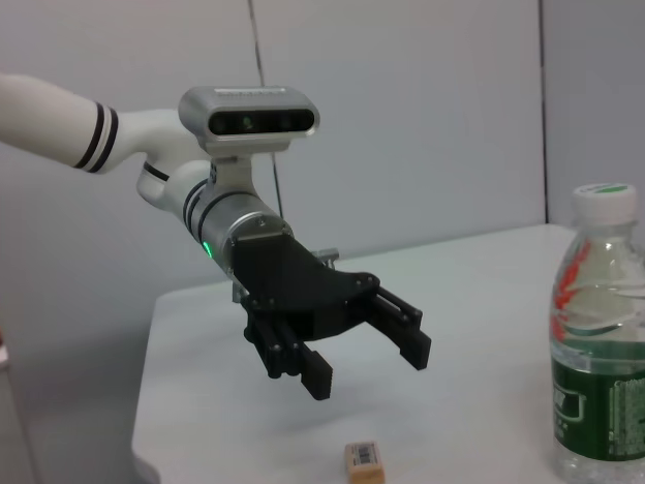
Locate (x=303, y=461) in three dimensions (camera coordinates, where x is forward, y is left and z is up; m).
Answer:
(0.442, 0.013, -0.155)

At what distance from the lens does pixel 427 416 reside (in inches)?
18.91

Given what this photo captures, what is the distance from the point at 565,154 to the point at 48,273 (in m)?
0.733

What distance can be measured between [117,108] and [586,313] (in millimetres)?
662

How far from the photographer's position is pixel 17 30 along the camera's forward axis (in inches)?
30.58

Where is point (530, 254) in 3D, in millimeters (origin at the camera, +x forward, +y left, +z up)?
(835, -278, -17)

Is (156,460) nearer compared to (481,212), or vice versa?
(156,460)

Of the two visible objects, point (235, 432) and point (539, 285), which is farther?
point (539, 285)

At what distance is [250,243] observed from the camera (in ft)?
1.426

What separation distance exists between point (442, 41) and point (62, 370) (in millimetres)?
701

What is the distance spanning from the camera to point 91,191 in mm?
838

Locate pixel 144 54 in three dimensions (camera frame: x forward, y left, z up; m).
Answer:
(0.810, 0.228, 0.240)

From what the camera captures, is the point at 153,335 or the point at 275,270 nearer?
the point at 275,270

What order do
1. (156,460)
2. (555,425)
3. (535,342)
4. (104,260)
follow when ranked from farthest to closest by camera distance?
(104,260) > (535,342) > (156,460) > (555,425)

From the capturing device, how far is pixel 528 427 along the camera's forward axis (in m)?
0.449

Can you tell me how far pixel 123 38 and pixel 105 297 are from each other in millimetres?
345

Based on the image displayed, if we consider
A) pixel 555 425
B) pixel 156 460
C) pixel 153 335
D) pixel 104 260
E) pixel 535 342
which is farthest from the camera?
pixel 104 260

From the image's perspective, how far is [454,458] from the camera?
42.4cm

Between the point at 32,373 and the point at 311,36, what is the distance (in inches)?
23.67

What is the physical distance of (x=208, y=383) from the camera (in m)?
0.580

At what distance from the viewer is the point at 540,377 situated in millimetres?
516

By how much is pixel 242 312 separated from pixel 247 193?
0.292m

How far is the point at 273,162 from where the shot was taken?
875 mm
